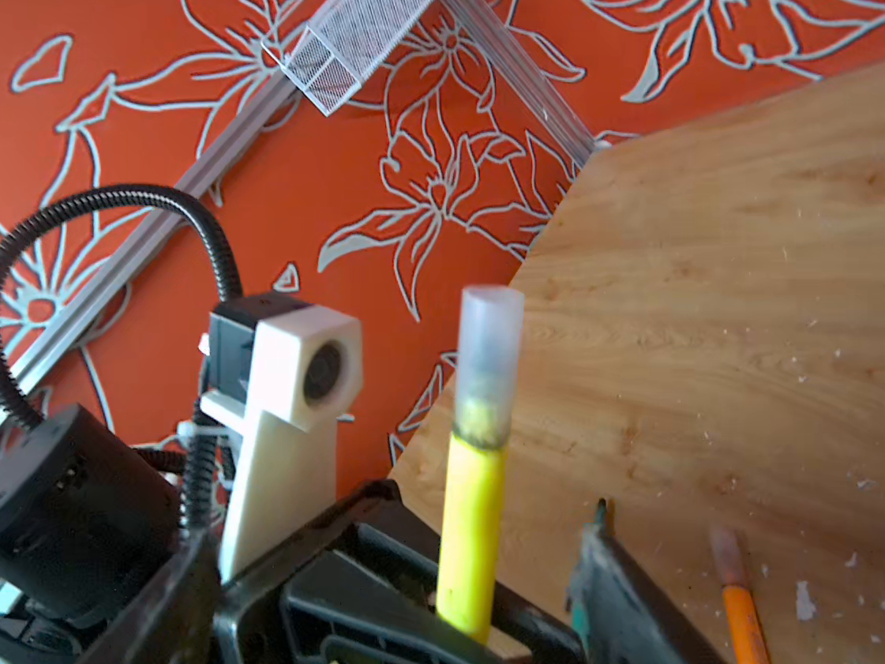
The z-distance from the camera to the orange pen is 29.1 cm.
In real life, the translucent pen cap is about 3.7 cm long.
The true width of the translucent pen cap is 1.4 cm.
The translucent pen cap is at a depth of 12.4 cm.
